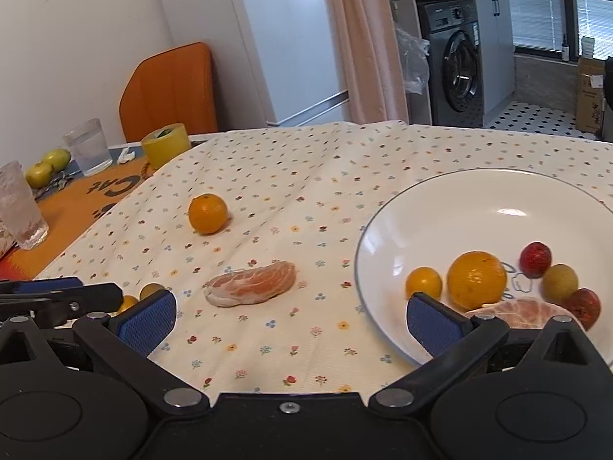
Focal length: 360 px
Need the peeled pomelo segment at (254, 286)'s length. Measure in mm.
Approx. 73 mm.
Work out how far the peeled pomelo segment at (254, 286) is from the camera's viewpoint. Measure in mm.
Approx. 260 mm.
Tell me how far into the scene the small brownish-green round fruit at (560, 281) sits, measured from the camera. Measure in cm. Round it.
Approx. 18 cm.
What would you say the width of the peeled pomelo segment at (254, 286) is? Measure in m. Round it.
Approx. 0.03 m.
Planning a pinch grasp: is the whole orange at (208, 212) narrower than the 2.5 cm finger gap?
No.
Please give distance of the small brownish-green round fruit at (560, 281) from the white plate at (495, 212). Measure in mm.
Approx. 93 mm.
